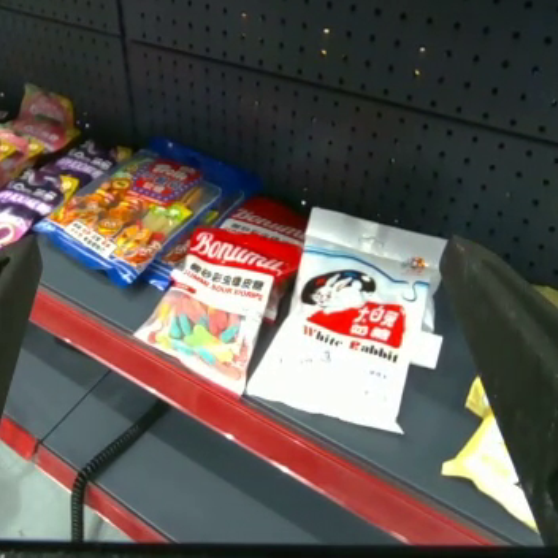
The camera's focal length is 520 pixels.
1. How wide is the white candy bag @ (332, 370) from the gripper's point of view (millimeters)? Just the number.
127
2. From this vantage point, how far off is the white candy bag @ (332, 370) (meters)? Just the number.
0.49
